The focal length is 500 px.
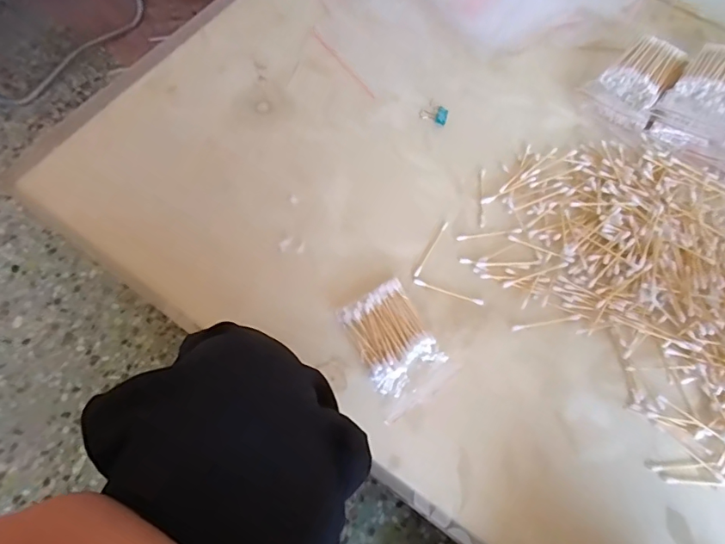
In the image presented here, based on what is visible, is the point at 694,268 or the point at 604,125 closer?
the point at 694,268

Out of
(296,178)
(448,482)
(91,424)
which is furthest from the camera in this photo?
(296,178)

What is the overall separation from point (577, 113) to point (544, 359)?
29.4cm

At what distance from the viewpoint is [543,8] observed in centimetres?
60.8

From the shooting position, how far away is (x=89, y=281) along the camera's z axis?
0.894m

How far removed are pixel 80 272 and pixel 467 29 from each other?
0.760 metres

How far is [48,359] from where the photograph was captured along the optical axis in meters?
0.837

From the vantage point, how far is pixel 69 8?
1088 mm

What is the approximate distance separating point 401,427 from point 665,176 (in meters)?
0.381

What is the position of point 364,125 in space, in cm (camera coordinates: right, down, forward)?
(0.2, -16.1, 54.7)

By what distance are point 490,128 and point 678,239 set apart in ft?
0.717

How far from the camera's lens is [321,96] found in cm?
56.3

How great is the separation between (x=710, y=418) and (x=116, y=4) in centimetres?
130.4

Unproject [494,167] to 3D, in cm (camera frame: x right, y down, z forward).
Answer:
(14.0, -11.1, 52.8)

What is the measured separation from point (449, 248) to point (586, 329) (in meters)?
0.146

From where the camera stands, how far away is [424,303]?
46.5cm

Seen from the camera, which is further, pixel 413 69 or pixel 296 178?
pixel 413 69

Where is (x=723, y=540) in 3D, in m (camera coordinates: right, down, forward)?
(0.288, 0.214, 0.397)

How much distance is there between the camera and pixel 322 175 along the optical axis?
0.516m

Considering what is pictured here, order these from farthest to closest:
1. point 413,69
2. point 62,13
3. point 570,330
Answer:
point 62,13
point 413,69
point 570,330

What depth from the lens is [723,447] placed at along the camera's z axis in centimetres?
41.9

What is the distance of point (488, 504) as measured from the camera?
404 millimetres
